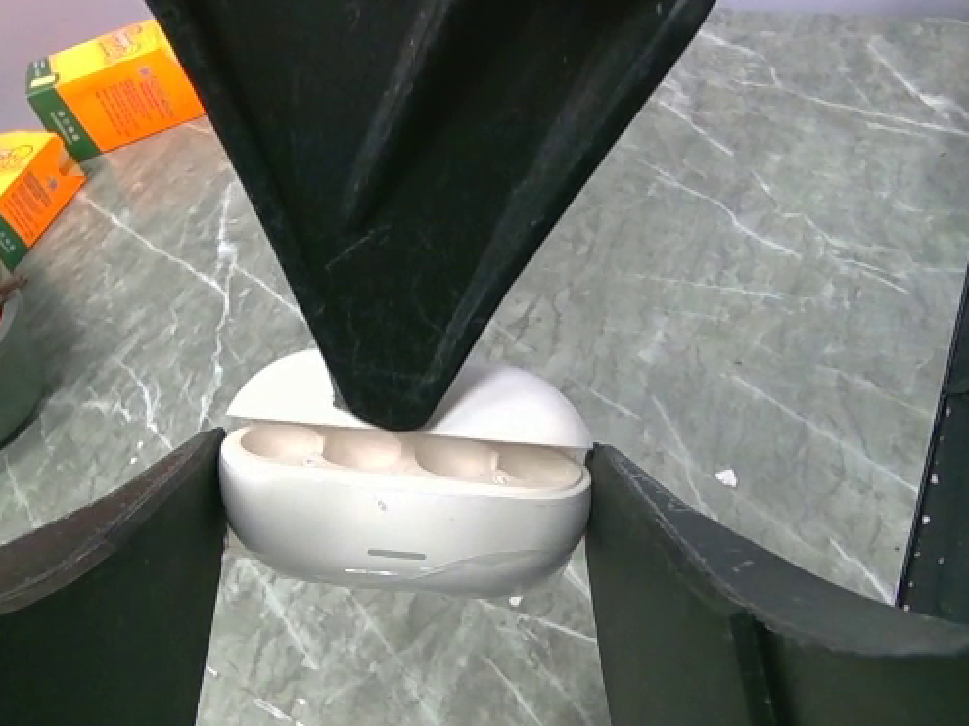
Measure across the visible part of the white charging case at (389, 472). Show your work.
Actual size ≈ 6.3 cm
Edge pixels: (220, 459), (590, 488)
Apparent size = √((590 - 220)² + (488 - 459)²) = 371 px
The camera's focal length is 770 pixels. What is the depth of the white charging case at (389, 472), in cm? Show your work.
Distance from the camera = focal length · actual size / apparent size = 770 · 6.3 / 371 = 13.1 cm
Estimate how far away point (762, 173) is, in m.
0.466
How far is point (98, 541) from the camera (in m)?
0.093
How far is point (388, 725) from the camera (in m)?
0.296
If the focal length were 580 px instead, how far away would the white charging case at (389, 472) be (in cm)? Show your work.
Distance from the camera = focal length · actual size / apparent size = 580 · 6.3 / 371 = 9.8 cm
